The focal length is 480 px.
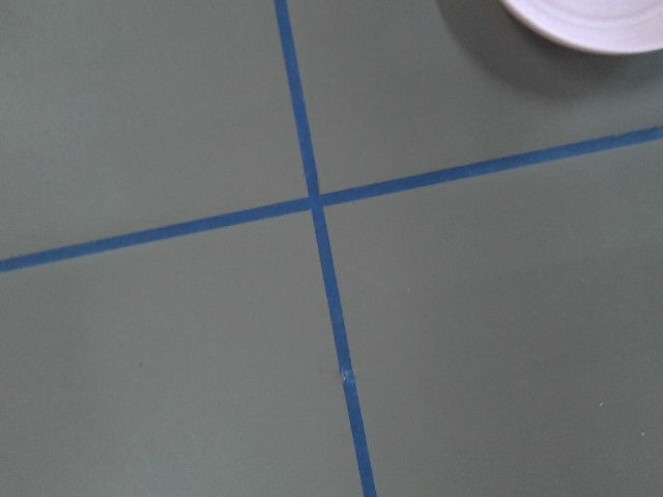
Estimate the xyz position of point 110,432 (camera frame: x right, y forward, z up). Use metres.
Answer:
(-0.187, 0.406, -0.153)

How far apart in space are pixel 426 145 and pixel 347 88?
0.083 metres

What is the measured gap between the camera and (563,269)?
0.394 m

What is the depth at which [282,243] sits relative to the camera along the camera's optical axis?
409 millimetres

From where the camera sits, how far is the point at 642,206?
0.394m

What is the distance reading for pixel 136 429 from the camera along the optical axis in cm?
40.5

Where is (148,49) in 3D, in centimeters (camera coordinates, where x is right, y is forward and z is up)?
(-16.2, 42.6, 17.9)

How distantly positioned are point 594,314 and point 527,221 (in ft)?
0.301

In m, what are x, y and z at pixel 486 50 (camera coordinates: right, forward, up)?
(0.128, 0.401, 0.168)

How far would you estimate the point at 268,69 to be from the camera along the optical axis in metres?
0.419

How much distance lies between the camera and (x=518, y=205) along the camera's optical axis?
1.307ft

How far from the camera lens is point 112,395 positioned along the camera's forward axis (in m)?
0.409

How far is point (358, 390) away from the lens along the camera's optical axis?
39.7cm

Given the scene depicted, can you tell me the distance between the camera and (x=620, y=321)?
389 mm

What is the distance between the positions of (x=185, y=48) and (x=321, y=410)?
1.094 feet

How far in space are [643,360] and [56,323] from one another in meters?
0.490

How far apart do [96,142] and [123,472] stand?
284 millimetres

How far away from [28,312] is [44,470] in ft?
0.443
